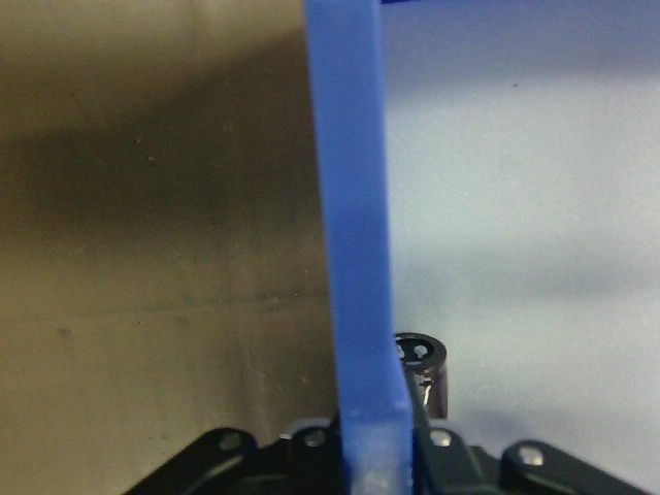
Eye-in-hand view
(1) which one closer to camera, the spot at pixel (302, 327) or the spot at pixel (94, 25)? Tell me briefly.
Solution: The closer one is the spot at pixel (94, 25).
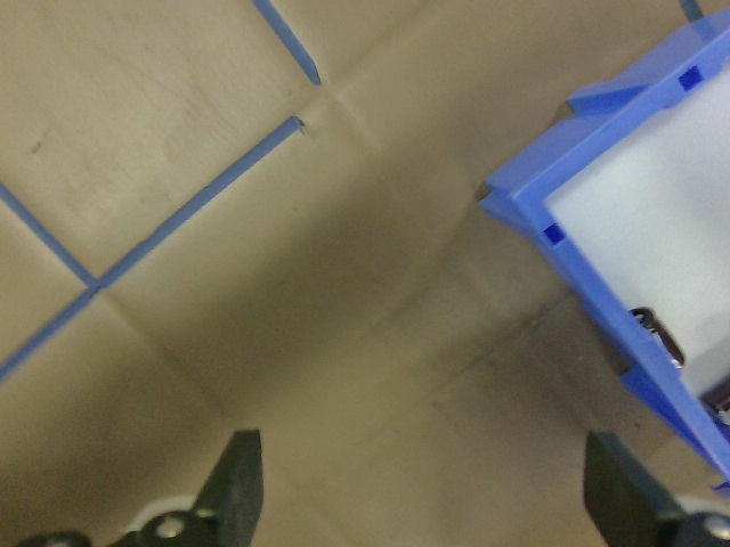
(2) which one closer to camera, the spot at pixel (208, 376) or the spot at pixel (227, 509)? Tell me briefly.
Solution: The closer one is the spot at pixel (227, 509).
